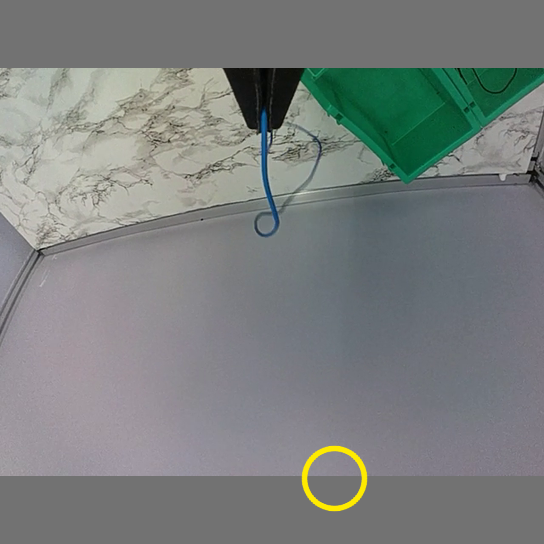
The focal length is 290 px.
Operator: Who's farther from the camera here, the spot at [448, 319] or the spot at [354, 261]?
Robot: The spot at [354, 261].
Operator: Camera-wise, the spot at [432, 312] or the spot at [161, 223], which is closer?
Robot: The spot at [432, 312].
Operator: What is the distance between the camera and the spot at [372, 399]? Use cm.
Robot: ~26.1 cm.
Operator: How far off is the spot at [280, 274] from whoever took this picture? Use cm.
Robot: ~38.7 cm.
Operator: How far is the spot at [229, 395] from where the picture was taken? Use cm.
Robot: ~30.2 cm.
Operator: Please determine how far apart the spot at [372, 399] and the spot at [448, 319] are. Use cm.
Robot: ~13.0 cm.
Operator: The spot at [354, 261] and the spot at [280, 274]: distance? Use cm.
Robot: ~10.0 cm.
